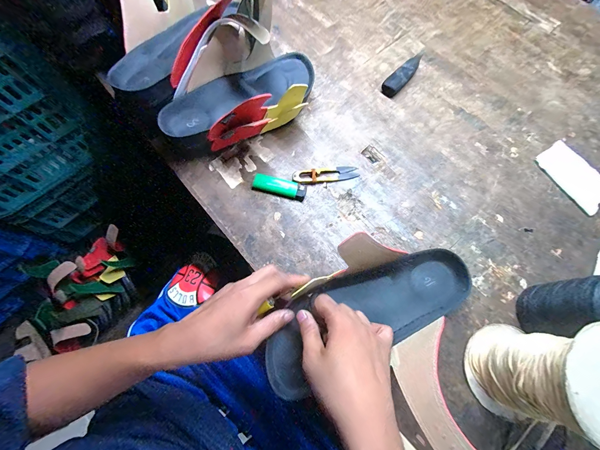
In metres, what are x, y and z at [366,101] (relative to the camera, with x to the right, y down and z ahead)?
(0.115, -0.213, 0.463)

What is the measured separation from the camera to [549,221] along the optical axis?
391mm

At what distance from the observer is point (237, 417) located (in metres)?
0.407

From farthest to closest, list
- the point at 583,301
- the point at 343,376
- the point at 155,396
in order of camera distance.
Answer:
the point at 155,396
the point at 583,301
the point at 343,376

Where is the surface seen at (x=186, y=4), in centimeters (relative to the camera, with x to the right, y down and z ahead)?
(-18.5, -36.0, 43.7)

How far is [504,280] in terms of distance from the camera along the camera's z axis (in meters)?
0.367

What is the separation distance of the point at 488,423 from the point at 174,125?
0.559 metres

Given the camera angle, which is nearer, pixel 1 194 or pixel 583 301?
pixel 583 301

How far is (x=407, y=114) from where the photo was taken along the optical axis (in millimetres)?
456

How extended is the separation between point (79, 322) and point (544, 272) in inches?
38.04

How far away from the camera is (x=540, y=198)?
40.4 cm

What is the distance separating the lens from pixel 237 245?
37.9 centimetres

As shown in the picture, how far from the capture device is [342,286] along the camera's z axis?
1.147 ft

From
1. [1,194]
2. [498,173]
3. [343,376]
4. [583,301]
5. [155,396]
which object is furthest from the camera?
[1,194]

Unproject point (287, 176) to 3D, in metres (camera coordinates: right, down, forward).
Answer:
(-0.019, -0.076, 0.417)

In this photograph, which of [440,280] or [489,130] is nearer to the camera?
[440,280]

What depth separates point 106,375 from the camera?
28.5 cm

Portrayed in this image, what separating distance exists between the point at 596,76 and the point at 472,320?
506mm

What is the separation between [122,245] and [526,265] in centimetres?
87.5

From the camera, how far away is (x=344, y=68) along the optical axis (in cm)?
48.9

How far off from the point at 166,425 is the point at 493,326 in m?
0.454

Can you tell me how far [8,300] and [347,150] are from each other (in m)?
0.997

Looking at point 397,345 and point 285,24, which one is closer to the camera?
point 397,345
